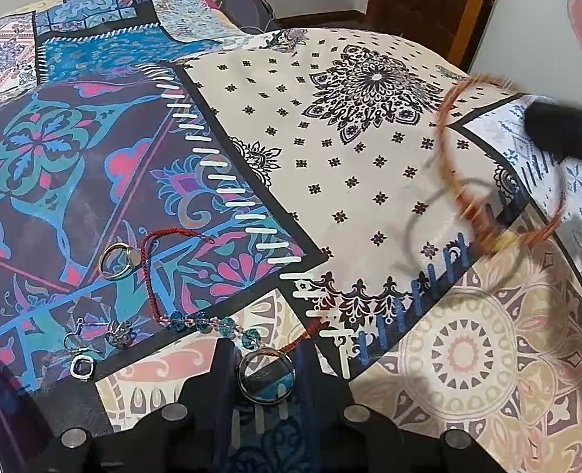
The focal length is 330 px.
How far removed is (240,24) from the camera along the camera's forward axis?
3.818ft

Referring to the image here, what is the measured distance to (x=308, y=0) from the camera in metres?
1.588

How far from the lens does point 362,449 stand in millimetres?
64

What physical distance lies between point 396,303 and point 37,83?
20.73 inches

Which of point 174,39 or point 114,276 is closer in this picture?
point 114,276

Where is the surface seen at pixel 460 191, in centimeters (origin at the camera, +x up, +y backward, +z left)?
(2.2, -14.0, -7.9)

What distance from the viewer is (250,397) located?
10.7 cm

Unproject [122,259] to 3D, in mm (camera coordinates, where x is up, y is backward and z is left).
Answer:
(-10, -139, 77)

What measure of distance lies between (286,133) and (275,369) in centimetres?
14.1

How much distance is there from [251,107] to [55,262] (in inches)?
5.81

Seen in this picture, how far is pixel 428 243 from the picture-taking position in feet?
0.452

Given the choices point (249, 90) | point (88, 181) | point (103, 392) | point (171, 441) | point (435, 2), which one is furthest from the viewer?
point (435, 2)

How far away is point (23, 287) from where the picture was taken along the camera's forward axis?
0.390 ft

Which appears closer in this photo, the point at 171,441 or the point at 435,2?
the point at 171,441

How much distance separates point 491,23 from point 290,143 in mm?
1084

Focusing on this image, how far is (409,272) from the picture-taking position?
13.6cm

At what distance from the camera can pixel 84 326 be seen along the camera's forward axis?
116 millimetres

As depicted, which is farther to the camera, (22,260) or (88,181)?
(88,181)

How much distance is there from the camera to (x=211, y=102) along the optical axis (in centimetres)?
19.8

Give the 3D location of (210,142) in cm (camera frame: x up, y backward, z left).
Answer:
(5.5, -18.5, 4.6)

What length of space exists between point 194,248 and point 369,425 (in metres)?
0.109

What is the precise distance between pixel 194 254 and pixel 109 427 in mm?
84

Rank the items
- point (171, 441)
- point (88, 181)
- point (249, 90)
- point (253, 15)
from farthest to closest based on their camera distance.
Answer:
point (253, 15)
point (249, 90)
point (88, 181)
point (171, 441)
